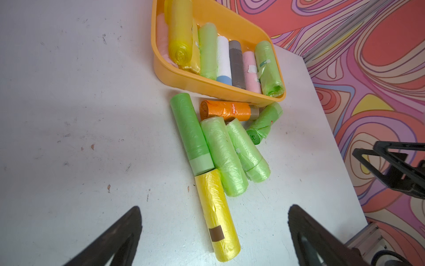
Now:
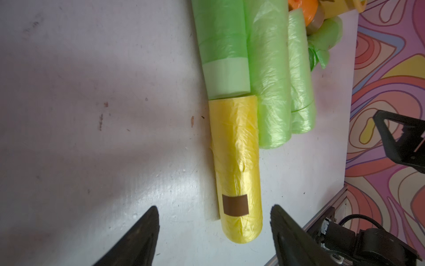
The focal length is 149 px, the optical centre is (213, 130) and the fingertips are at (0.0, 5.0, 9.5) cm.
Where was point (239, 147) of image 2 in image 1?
[210, 198]
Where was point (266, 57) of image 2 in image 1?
[218, 149]
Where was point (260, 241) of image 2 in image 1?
out of view
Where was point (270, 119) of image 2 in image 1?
[230, 179]
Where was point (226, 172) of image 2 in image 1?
[207, 213]
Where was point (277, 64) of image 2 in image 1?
[224, 151]
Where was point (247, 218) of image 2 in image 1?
[224, 241]
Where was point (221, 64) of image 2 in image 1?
[196, 159]
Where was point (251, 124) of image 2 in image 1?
[214, 184]
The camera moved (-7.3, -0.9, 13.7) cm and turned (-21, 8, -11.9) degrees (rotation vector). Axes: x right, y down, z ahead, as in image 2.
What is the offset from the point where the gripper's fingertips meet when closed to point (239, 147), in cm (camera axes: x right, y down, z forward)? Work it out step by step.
Match in image 1: (210, 198)
Lens distortion: small
With the camera's turn undone = (210, 198) rotated by (21, -8, 11.9) degrees = (182, 136)
Disparity in x = 182 - 239 = -57 px
Pixels from centre = 182 - 213 = -31 px
Depth = (focal length · move right - pixels from centre · move ahead) / disparity = (149 · (-7.3) - (-31) · 13.7) / (-57) = (-1087.7 - (-424.7)) / (-57) = -663 / (-57) = 11.6 cm
Right of the camera = (x - centre x) · depth / focal length = (239 - 213) · 11.6 / 149 = 2.0 cm
Down from the camera = (y - centre y) · depth / focal length = (147 - 130) · 11.6 / 149 = 1.3 cm
From the fingertips = (right, down, depth) - fingertips = (2.0, 1.3, 11.6) - (0.0, 5.0, 9.5) = (2.0, -3.7, 2.1) cm
If I closed now, would that point be between the fingertips? no
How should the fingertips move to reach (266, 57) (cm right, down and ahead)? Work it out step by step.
Match in image 1: (218, 149)
Lens distortion: small
With the camera's turn undone = (218, 149) rotated by (21, -8, 11.9) degrees = (199, 92)
Disparity in x = 199 - 266 = -67 px
Pixels from centre = 199 - 213 = -14 px
Depth = (focal length · move right - pixels from centre · move ahead) / disparity = (149 · (-7.3) - (-14) · 13.7) / (-67) = (-1087.7 - (-191.8)) / (-67) = -895.9 / (-67) = 13.4 cm
Right of the camera ≈ 4.8 cm
Down from the camera ≈ -6.2 cm
From the fingertips = (right, down, depth) - fingertips = (4.8, -6.2, 13.4) - (0.0, 5.0, 9.5) = (4.8, -11.2, 3.9) cm
If I closed now, would that point be between the fingertips? no
